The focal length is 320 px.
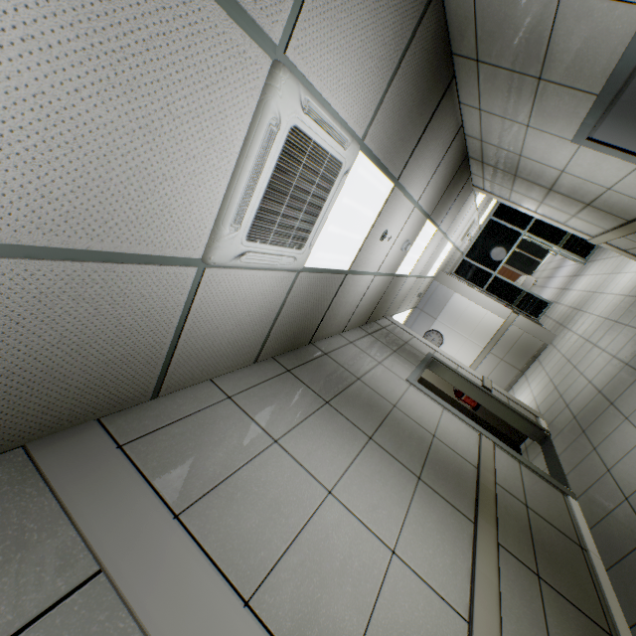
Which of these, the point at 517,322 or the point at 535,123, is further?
the point at 517,322

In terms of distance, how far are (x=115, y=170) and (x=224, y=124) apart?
49 centimetres

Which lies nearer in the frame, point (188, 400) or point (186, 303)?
point (186, 303)

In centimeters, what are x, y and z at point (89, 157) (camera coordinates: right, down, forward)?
(-75, -53, 104)

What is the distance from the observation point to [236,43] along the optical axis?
1.20m

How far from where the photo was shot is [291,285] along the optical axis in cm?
266

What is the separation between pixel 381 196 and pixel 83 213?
2.51 metres

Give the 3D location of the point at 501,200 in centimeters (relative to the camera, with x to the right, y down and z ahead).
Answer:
(344, -221, 596)

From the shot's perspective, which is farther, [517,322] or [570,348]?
[517,322]

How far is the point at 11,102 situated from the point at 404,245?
167 inches

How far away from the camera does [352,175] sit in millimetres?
2400

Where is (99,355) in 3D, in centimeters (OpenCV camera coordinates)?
(-104, 18, 151)

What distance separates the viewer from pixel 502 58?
2330 millimetres

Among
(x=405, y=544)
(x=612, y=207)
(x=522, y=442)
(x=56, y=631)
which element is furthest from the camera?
(x=522, y=442)

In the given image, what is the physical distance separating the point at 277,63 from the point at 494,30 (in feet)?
5.70

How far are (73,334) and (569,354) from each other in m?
7.98

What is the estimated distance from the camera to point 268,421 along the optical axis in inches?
93.1

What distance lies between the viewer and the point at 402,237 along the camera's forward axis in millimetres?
4355

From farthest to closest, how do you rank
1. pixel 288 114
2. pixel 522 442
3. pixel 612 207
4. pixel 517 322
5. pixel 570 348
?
pixel 517 322, pixel 570 348, pixel 522 442, pixel 612 207, pixel 288 114

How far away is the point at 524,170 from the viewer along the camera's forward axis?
4133 millimetres

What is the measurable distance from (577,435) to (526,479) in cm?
154

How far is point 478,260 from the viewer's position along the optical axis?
1162cm

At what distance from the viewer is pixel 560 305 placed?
9.52 metres
